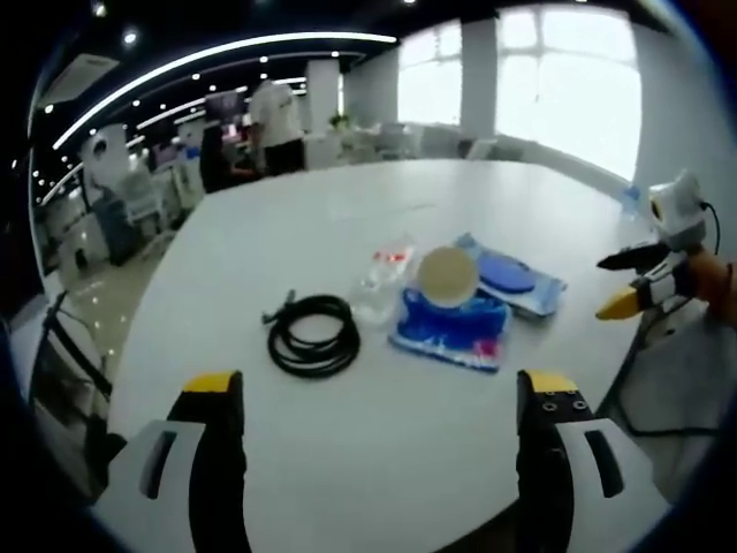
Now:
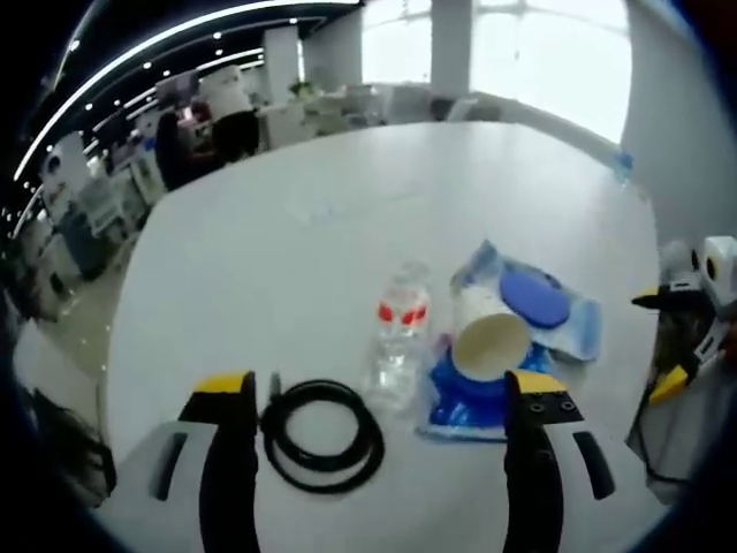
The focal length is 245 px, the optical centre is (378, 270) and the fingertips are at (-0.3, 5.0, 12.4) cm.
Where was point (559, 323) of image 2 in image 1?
[523, 290]
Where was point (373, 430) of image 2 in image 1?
[354, 333]
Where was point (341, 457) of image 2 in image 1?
[327, 348]
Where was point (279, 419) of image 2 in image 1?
[285, 322]
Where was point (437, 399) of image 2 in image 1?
[407, 316]
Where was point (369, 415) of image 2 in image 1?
[353, 324]
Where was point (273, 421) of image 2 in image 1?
[281, 323]
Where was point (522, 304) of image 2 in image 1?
[492, 276]
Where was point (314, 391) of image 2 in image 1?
[316, 307]
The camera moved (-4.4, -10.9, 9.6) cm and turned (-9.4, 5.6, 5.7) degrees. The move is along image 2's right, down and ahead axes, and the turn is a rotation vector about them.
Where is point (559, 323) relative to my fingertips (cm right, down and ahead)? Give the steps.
Same point in image 1: (523, 290)
Lens distortion: too large to triangulate
Depth by eye ≈ 23.7 cm
Right of the camera ≈ 22.4 cm
Down from the camera ≈ 6.5 cm
Offset = (right, down, depth) - fingertips = (22.4, 6.5, 23.7) - (-0.3, 5.0, 12.4) = (22.7, 1.5, 11.3) cm
Is that point where the fingertips would close? no
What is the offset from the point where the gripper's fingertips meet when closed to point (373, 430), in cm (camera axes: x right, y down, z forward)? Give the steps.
Same point in image 1: (354, 333)
Lens distortion: too large to triangulate
Depth by eye ≈ 18.2 cm
Right of the camera ≈ -0.4 cm
Down from the camera ≈ 14.0 cm
Offset = (right, down, depth) - fingertips = (-0.4, 14.0, 18.2) - (-0.3, 5.0, 12.4) = (-0.1, 9.0, 5.8) cm
Is that point where the fingertips would close? no
